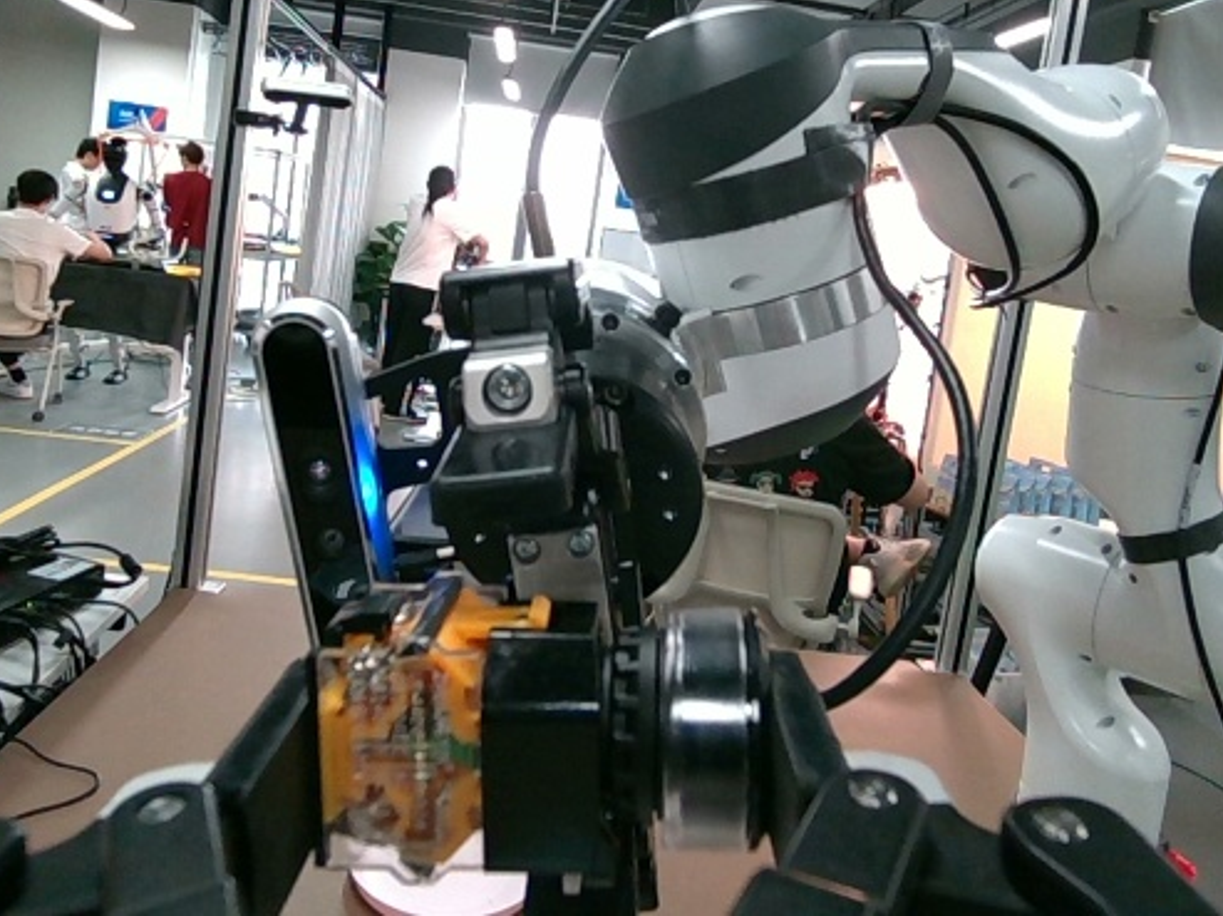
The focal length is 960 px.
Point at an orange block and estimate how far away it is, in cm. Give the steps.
Pixel: (405, 721)
Edges: (320, 678), (480, 732)
Span in the image = sqrt((480 - 320)**2 + (732 - 678)**2) = 169 px
Physical span ~ 2.5 cm
Depth = focal length * physical span / span in the image = 960 * 2.5 / 169 = 14.2 cm
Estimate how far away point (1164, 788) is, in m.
0.794
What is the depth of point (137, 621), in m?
1.287
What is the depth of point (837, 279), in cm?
39.9
